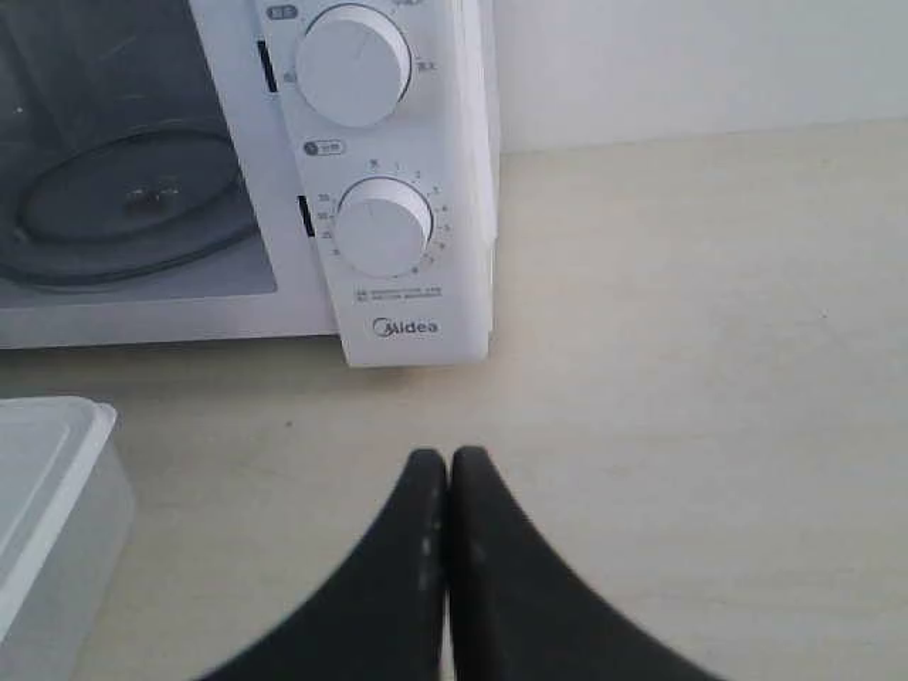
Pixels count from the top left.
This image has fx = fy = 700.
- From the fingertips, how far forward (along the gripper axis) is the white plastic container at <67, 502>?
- 14.2 centimeters.
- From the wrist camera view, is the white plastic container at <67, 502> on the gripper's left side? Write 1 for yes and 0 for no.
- 1
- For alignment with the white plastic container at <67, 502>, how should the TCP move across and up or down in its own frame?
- Left: 15.4 centimeters, down: 10.1 centimeters.
